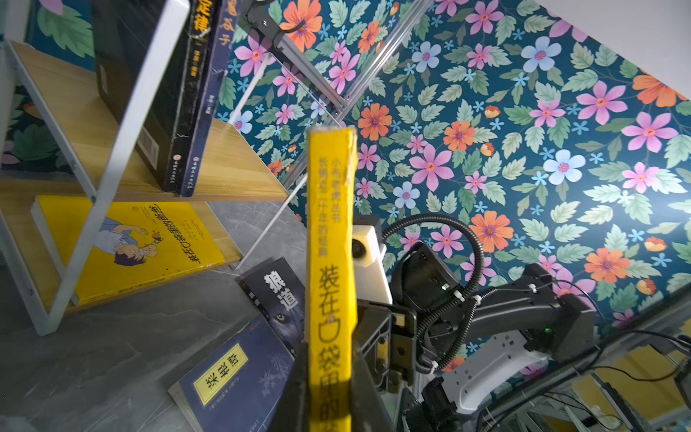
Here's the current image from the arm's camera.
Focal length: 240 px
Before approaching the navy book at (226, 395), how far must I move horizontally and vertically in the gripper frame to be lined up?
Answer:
left 14.4 cm, then down 27.2 cm
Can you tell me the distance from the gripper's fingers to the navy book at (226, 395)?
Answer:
33.8 cm
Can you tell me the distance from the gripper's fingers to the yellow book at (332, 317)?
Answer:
3.5 cm
